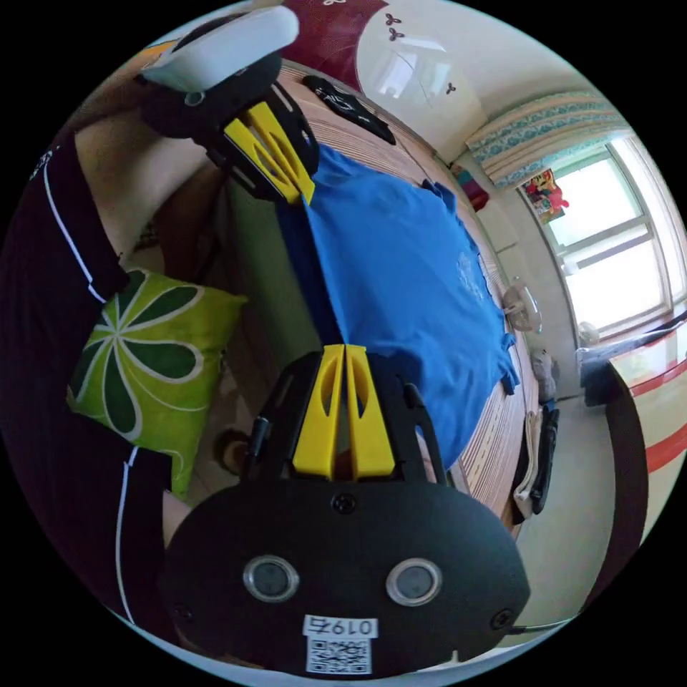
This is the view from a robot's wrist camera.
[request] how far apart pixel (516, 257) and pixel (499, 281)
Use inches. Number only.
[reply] 38.6
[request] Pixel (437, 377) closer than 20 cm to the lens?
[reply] No.
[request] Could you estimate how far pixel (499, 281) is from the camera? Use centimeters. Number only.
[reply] 126.5
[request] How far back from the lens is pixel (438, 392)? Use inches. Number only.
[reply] 12.6
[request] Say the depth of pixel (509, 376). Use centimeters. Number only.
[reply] 59.5
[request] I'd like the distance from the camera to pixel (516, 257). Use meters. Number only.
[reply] 1.671
